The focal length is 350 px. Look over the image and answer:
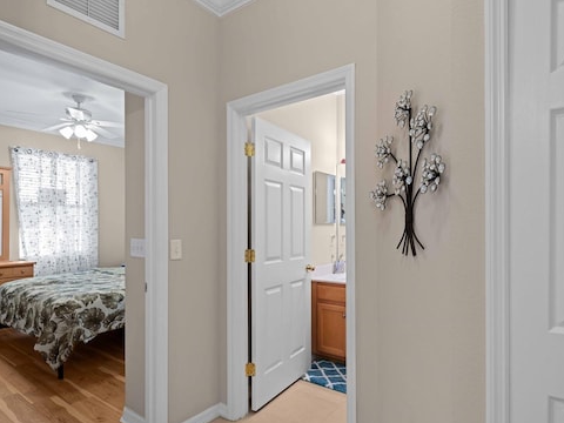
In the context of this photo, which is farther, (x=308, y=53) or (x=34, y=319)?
(x=34, y=319)

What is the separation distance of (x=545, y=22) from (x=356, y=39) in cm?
92

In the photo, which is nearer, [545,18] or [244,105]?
[545,18]

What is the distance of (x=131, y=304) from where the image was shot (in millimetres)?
2292

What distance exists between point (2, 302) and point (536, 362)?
4.55 m

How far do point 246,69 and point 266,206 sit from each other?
0.90 meters

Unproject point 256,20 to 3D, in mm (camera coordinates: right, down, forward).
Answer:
(-152, -1182, 2243)

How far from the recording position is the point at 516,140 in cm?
108

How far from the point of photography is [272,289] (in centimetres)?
257

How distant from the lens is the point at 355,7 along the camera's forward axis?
1.81 metres

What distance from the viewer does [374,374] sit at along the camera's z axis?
169 centimetres

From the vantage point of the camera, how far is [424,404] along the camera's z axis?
128 centimetres

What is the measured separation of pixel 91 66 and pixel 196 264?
47.4 inches

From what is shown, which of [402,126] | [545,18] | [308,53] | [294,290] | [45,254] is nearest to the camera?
[545,18]

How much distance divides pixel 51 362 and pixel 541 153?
356cm

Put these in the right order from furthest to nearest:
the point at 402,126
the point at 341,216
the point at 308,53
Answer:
1. the point at 341,216
2. the point at 308,53
3. the point at 402,126

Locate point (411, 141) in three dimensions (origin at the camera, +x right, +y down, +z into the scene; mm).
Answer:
(508, -271, 1362)

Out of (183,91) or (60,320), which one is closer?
(183,91)

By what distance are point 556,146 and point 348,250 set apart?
988 millimetres

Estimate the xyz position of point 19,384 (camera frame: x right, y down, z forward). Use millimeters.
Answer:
(-2109, 1400, 2903)

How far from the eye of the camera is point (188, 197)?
221cm

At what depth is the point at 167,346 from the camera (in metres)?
2.06

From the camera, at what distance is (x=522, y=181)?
106 cm
